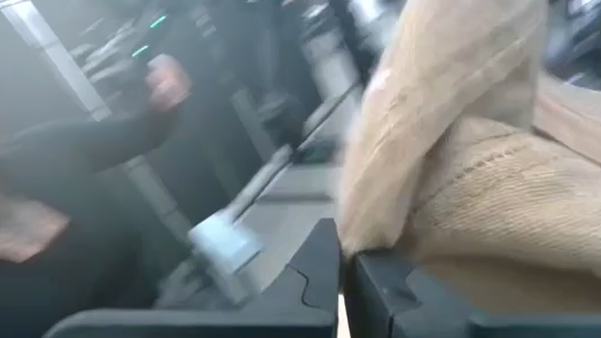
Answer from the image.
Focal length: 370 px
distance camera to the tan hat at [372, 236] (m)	0.08
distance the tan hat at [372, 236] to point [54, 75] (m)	1.51
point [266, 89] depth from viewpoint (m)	2.95
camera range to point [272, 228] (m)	2.36
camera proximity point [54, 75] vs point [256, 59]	point [54, 75]
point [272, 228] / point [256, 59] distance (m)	1.34
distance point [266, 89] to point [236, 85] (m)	0.28
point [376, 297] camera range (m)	0.07
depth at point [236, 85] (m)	2.75
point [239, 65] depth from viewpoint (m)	2.77
